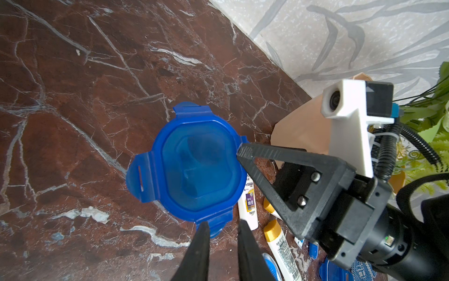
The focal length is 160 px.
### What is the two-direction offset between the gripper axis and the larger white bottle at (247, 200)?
right by 1.7 in, down by 5.3 in

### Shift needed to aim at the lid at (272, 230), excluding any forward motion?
right by 3.8 in, down by 8.0 in

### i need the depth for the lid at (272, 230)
12.3 in

